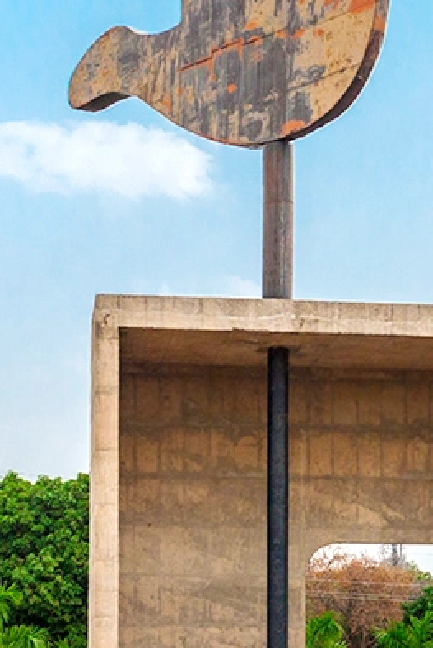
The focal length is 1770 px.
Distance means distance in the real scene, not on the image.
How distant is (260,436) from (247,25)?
536 cm

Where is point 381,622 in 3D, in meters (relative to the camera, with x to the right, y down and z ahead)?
(6.95, 12.63, 74.40)

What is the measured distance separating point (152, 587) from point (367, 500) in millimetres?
3016

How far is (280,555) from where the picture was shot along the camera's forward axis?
20.5m

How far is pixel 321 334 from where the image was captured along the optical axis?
65.8ft

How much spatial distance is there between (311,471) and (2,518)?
39.5 m

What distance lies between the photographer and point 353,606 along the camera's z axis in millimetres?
74960

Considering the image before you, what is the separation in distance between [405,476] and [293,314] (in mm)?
4011

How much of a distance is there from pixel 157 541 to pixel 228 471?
1275 millimetres

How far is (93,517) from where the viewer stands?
64.6ft

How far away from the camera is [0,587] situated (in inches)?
2317

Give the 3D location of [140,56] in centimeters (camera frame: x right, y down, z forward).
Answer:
(-95, -337, 2236)

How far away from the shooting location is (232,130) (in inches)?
826

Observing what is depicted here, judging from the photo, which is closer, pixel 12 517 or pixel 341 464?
pixel 341 464

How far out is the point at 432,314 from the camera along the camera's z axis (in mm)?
20247

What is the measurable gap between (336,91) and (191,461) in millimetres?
5466

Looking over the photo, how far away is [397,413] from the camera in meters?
23.0

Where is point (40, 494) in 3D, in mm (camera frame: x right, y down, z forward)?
(-6084, 5896, 61480)

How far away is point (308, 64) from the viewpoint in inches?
789

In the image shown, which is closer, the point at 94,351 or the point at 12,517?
the point at 94,351

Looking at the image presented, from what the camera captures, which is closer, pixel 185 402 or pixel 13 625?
pixel 185 402
